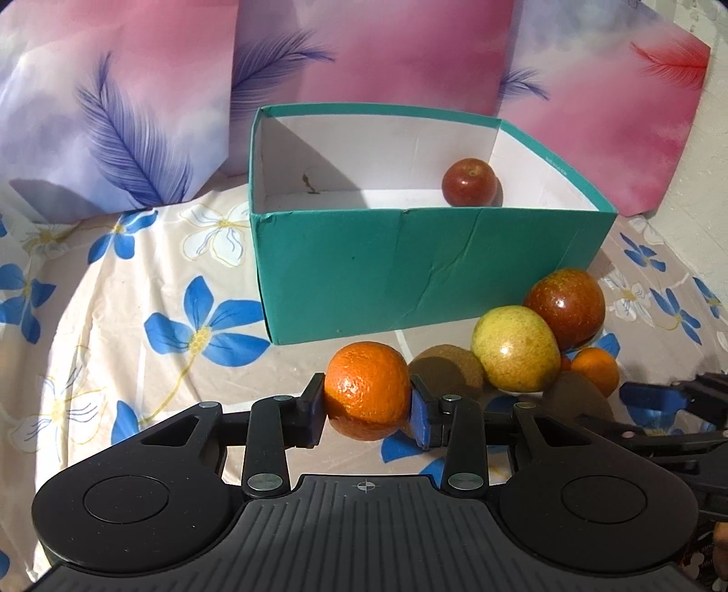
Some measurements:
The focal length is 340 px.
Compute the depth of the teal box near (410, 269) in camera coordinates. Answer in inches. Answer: Roughly 8.2 inches.
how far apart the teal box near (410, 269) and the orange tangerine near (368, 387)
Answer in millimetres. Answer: Roughly 105 millimetres.
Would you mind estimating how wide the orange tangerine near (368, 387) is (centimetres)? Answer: Roughly 3.2 centimetres.
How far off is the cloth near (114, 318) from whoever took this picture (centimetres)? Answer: Roughly 23.1 centimetres.
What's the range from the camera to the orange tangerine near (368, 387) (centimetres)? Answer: Roughly 11.9 centimetres.
